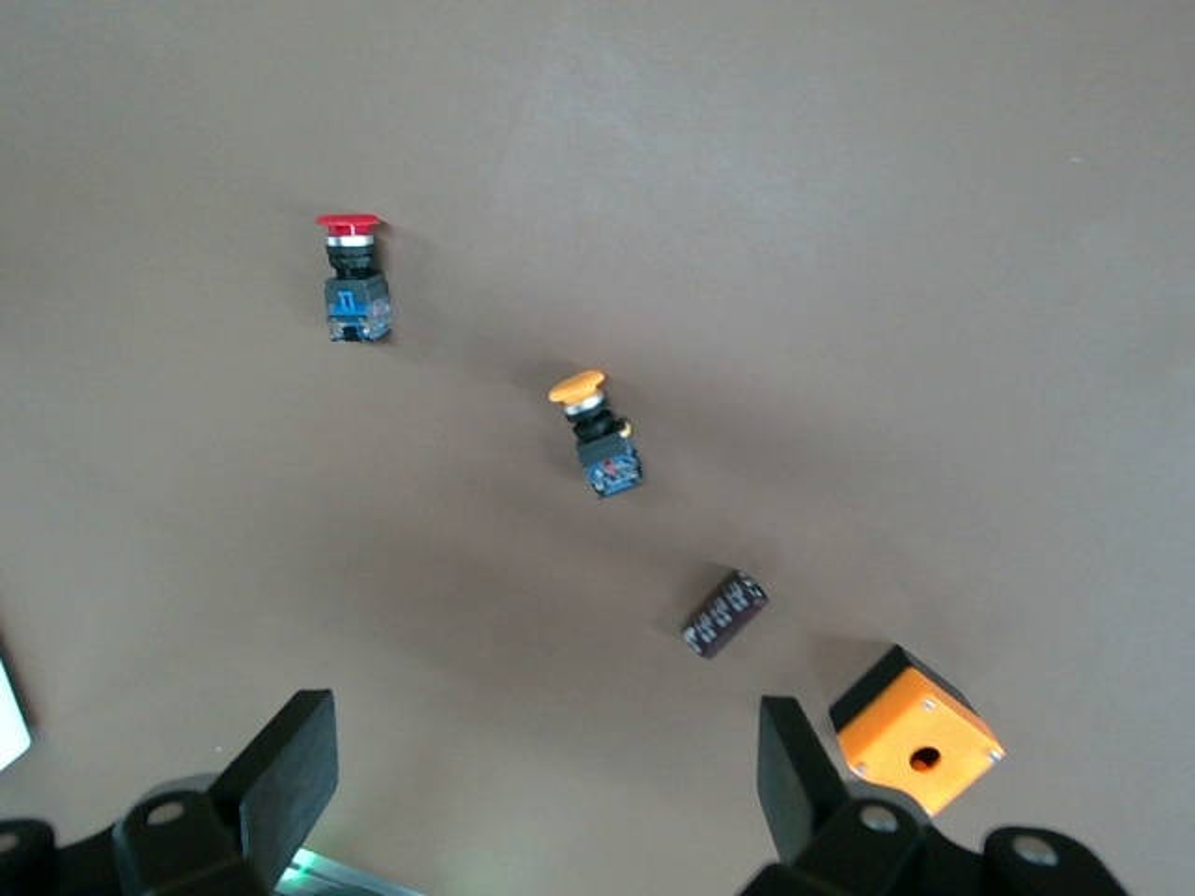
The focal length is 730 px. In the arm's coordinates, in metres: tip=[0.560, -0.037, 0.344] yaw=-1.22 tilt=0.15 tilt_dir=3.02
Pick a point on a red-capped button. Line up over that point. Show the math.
Red-capped button: pixel (351, 280)
Going straight down, the gripper lands at: (614, 419)
Error right in the picture: about -0.163 m
Error up in the picture: about 0.092 m
Picture right, in the arm's axes = (cos(yaw), sin(yaw)) = (cos(-1.22), sin(-1.22)) = (0.344, -0.939)
Picture up, in the arm's axes = (-sin(yaw), cos(yaw)) = (0.939, 0.344)
Move = error right * picture right + error up * picture up = -0.163 * (0.344, -0.939) + 0.092 * (0.939, 0.344) = (0.030, 0.185) m
New position = tip + move = (0.560, -0.037) + (0.030, 0.185) = (0.590, 0.148) m
Length of the move = sqrt(0.030^2 + 0.185^2) = 0.187 m
Lined up to begin with (within 0.02 m)? 0.187 >= 0.02, so no
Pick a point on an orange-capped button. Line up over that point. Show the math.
Orange-capped button: pixel (598, 435)
Going straight down, the gripper lands at: (614, 419)
Error right in the picture: about -0.011 m
Error up in the picture: about -0.010 m
Picture right, in the arm's axes = (cos(yaw), sin(yaw)) = (cos(-1.22), sin(-1.22)) = (0.344, -0.939)
Picture up, in the arm's axes = (-sin(yaw), cos(yaw)) = (0.939, 0.344)
Move = error right * picture right + error up * picture up = -0.011 * (0.344, -0.939) + (-0.010) * (0.939, 0.344) = (-0.013, 0.007) m
New position = tip + move = (0.560, -0.037) + (-0.013, 0.007) = (0.547, -0.030) m
Length of the move = sqrt((-0.013)^2 + 0.007^2) = 0.015 m
Lined up to begin with (within 0.02 m)? 0.015 < 0.02, so yes
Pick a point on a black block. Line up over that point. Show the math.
Black block: pixel (723, 615)
Going straight down, the gripper lands at: (614, 419)
Error right in the picture: about 0.077 m
Error up in the picture: about -0.140 m
Picture right, in the arm's axes = (cos(yaw), sin(yaw)) = (cos(-1.22), sin(-1.22)) = (0.344, -0.939)
Picture up, in the arm's axes = (-sin(yaw), cos(yaw)) = (0.939, 0.344)
Move = error right * picture right + error up * picture up = 0.077 * (0.344, -0.939) + (-0.140) * (0.939, 0.344) = (-0.105, -0.120) m
New position = tip + move = (0.560, -0.037) + (-0.105, -0.120) = (0.455, -0.157) m
Length of the move = sqrt((-0.105)^2 + (-0.120)^2) = 0.159 m
Lined up to begin with (within 0.02 m)? 0.159 >= 0.02, so no
